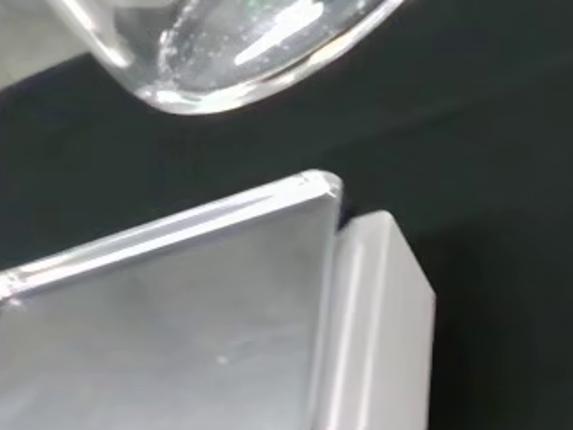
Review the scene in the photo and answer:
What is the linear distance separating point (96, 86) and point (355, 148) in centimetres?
33.0

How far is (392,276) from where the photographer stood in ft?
1.389

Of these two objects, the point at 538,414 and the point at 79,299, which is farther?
the point at 79,299

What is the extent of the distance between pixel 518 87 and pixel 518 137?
4.7 centimetres

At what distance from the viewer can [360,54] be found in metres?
0.696

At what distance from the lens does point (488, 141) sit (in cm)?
55.1

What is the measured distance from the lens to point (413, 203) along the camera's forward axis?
0.537m

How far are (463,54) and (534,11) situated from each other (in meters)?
0.049

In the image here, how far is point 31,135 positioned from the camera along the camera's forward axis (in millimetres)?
844

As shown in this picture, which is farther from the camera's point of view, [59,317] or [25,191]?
[25,191]

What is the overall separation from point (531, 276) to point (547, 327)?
1.28 inches

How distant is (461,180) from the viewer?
53.3 cm

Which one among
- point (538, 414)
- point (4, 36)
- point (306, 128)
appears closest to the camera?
point (538, 414)

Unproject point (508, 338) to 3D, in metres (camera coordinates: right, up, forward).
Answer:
(0.087, -0.049, 0.433)

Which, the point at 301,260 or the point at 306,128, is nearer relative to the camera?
the point at 301,260

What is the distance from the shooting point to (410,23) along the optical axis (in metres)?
0.700

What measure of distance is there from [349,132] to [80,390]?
270 millimetres

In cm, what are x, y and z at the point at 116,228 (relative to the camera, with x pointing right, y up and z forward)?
(-10.3, -0.8, 65.9)

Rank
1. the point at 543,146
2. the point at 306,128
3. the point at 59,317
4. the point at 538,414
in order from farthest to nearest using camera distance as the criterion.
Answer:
the point at 306,128 → the point at 543,146 → the point at 59,317 → the point at 538,414

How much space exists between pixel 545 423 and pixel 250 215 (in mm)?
139

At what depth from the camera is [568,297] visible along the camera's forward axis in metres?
0.437

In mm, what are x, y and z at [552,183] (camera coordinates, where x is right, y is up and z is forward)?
(121, 14, 500)

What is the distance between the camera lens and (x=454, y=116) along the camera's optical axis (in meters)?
0.584
